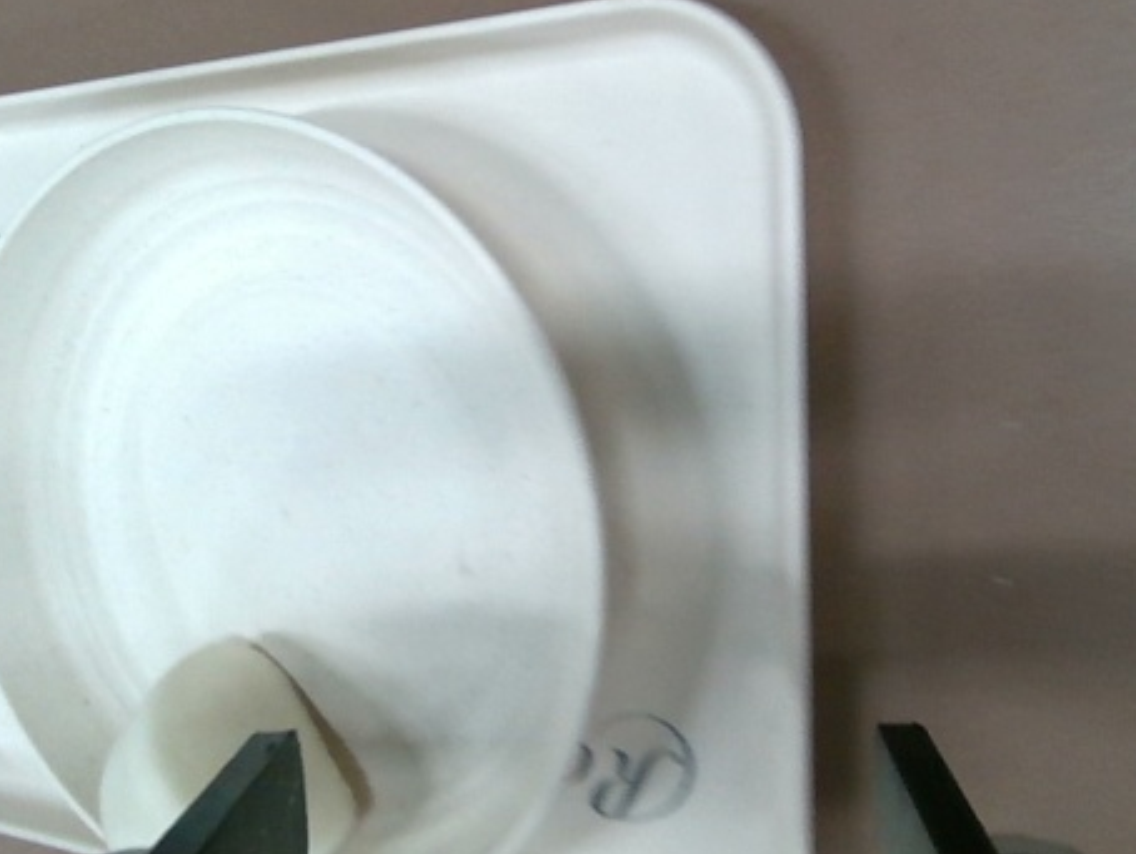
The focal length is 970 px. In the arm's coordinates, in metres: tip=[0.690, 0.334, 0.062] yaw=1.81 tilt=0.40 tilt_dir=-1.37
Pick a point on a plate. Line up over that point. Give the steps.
Plate: at (261, 406)
Going straight down, the gripper lands at: (709, 629)
Offset right in the image ~ -0.125 m
Offset up in the image ~ 0.048 m
Image right, in the arm's axes = (cos(yaw), sin(yaw)) = (cos(1.81), sin(1.81)) = (-0.237, 0.972)
Image up, in the arm's axes = (-sin(yaw), cos(yaw)) = (-0.972, -0.237)
Move = offset right * image right + offset up * image up = -0.125 * (-0.237, 0.972) + 0.048 * (-0.972, -0.237) = (-0.017, -0.133) m
Target = tip + move = (0.690, 0.334) + (-0.017, -0.133) = (0.673, 0.201) m
Length of the move = sqrt((-0.017)**2 + (-0.133)**2) = 0.134 m
Lined up before moving (within 0.02 m)? 0.134 >= 0.02, so no
